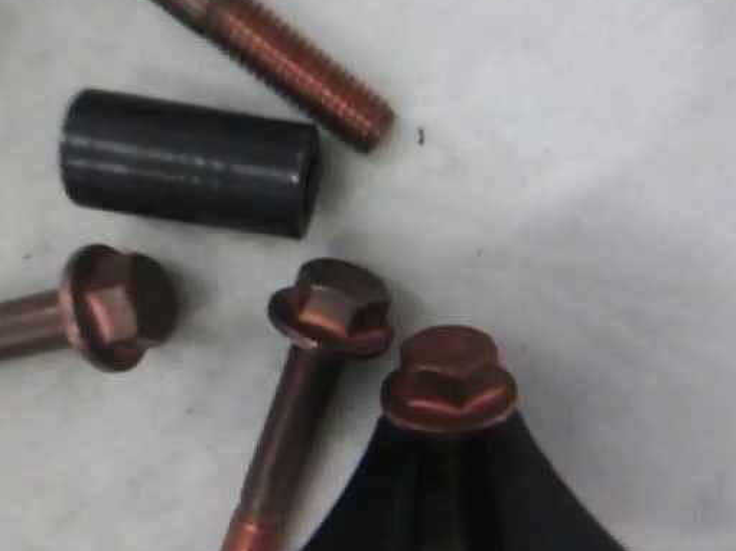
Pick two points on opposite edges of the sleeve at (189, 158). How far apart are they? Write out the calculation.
Physical size: about 1.7 cm
Edge pixels: (180, 220), (197, 105)
Size in the image = sqrt((197 - 180)^2 + (220 - 105)^2) = 116 px
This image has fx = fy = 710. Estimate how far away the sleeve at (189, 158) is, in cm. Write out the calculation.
Depth = focal length * physical size / size in the image = 710 * 1.7 / 116 = 10.4 cm
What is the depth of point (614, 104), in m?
0.11
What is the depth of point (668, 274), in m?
0.12
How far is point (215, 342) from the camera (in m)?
0.12
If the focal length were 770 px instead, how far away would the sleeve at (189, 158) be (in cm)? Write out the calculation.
Depth = focal length * physical size / size in the image = 770 * 1.7 / 116 = 11.3 cm
